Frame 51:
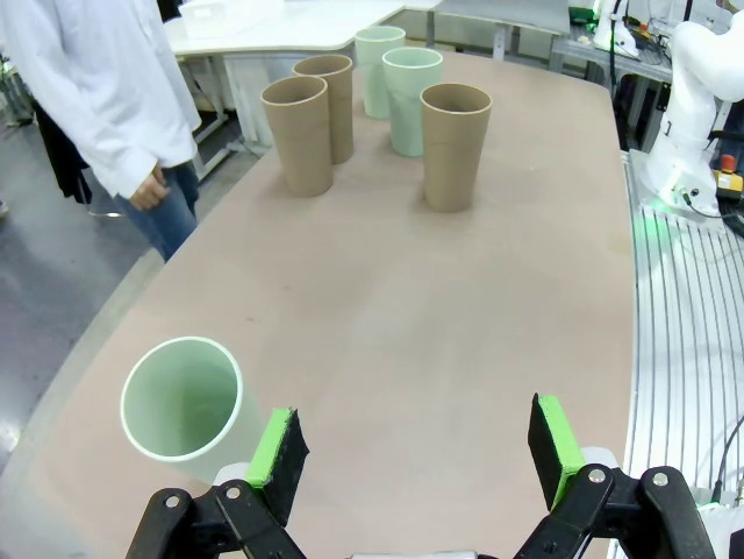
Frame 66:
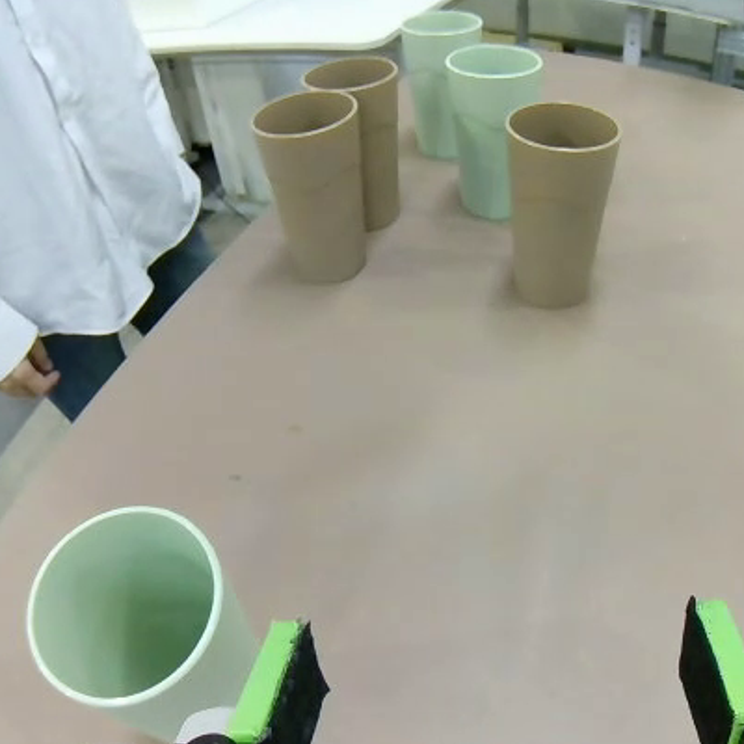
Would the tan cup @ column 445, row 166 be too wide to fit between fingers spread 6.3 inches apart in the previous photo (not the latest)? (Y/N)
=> N
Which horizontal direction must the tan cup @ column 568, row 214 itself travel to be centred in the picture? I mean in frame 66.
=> left
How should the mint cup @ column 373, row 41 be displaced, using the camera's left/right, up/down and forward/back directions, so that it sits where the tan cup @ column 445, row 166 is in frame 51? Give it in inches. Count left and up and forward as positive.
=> [-3.5, -10.1, -4.5]
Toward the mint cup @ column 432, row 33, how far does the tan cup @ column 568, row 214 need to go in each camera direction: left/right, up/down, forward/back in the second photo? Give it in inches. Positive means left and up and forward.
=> [4.0, 9.7, 5.1]
